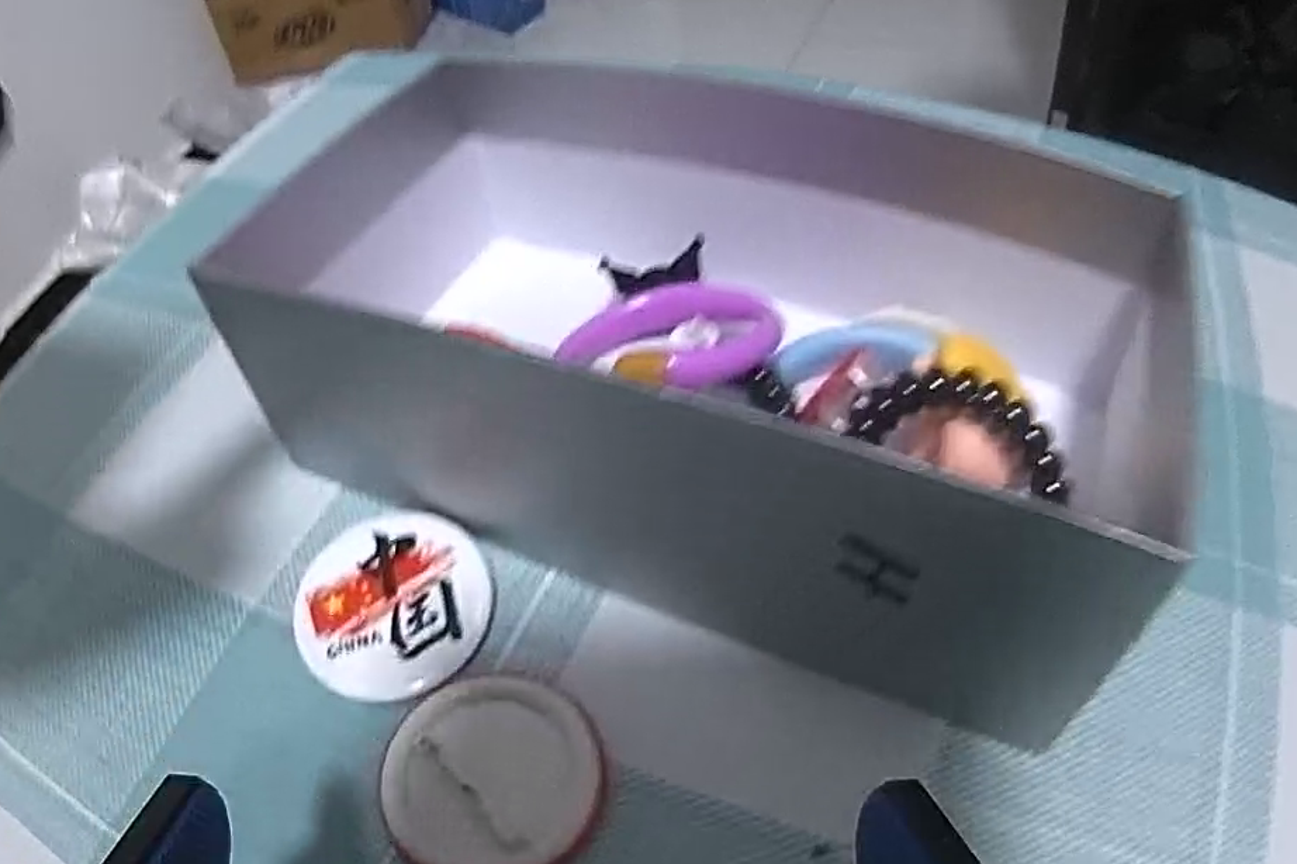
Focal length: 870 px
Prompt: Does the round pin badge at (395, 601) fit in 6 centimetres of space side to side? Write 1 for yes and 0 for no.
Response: 1

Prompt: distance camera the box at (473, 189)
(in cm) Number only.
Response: 23.0

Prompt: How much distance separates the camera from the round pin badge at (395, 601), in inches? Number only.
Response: 6.8

